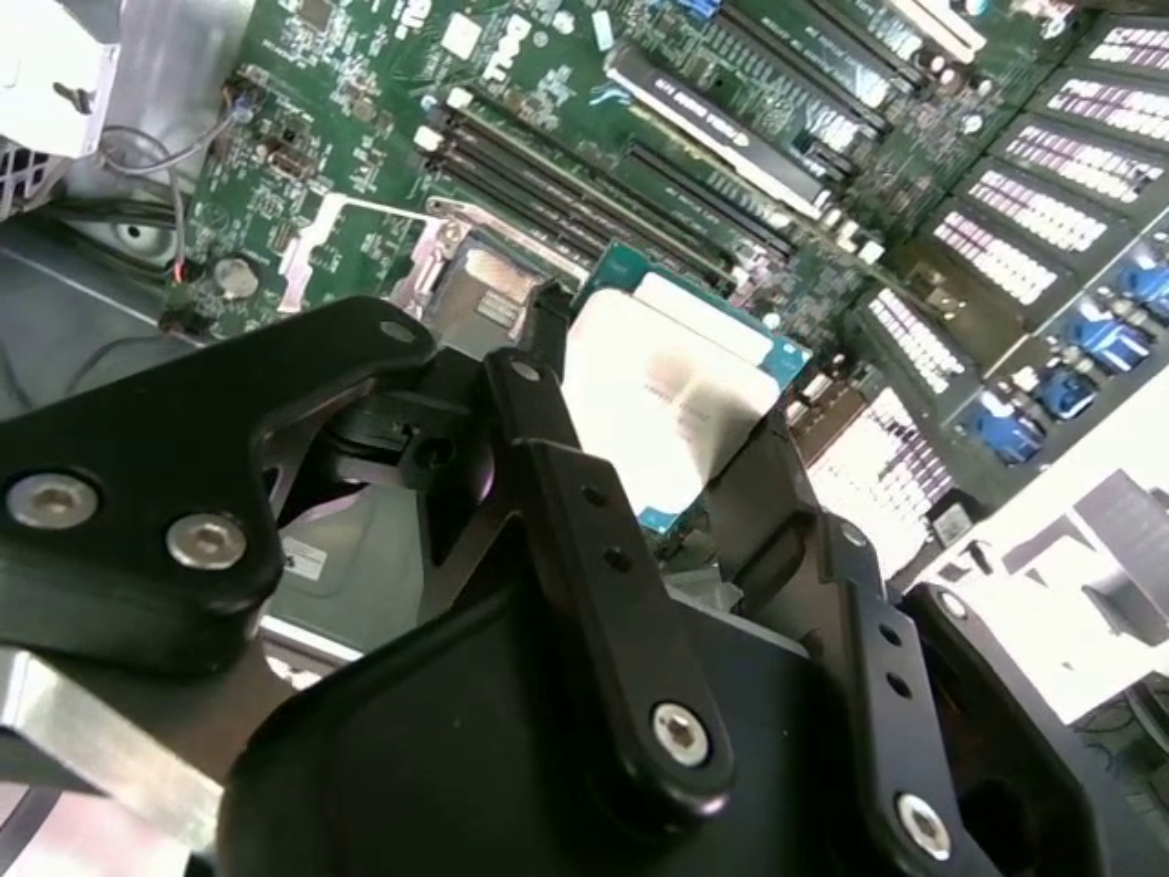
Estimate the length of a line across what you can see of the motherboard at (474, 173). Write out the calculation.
True span: about 32.9 cm
Endpoints: (205, 173), (961, 173)
Span in the image = 961 - 205 = 756 px
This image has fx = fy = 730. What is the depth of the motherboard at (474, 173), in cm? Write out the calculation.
Distance from the camera = focal length * true span / span in the image = 730 * 32.9 / 756 = 31.8 cm
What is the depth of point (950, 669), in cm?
10.4
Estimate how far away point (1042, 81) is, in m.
0.290
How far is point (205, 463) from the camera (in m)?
0.072
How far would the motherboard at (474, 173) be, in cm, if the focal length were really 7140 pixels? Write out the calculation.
Distance from the camera = focal length * true span / span in the image = 7140 * 32.9 / 756 = 310.7 cm
